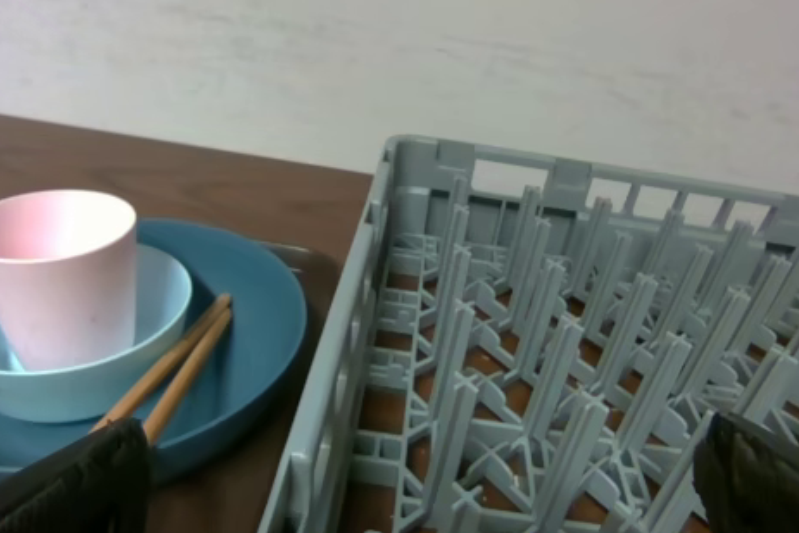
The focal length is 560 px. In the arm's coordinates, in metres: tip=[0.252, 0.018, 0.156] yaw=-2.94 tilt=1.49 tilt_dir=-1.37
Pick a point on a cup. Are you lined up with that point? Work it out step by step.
Cup: at (45, 242)
Going straight down, the gripper lands: below the picture
Gap right in the picture: about -0.188 m
Gap up in the picture: about 0.190 m
Picture right, in the arm's axes = (cos(yaw), sin(yaw)) = (cos(-2.94), sin(-2.94)) = (-0.980, -0.200)
Picture up, in the arm's axes = (-sin(yaw), cos(yaw)) = (0.200, -0.980)
Move = gap right * picture right + gap up * picture up = -0.188 * (-0.980, -0.200) + 0.190 * (0.200, -0.980) = (0.222, -0.149) m
Goal = tip + move = (0.252, 0.018) + (0.222, -0.149) = (0.474, -0.131) m
Distance to move = sqrt(0.222^2 + (-0.149)^2) = 0.267 m
Lined up (within 0.02 m)? 0.267 >= 0.02, so no
